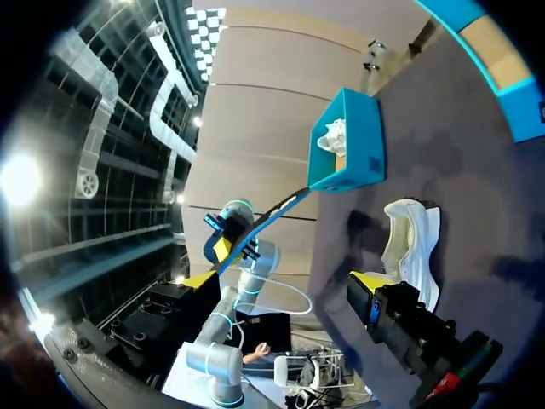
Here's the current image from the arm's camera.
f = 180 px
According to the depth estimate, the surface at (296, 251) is 2.0 m from the camera.
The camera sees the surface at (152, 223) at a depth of 5.3 m.
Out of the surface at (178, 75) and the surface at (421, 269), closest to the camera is the surface at (421, 269).
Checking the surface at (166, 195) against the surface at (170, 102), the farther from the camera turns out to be the surface at (166, 195).
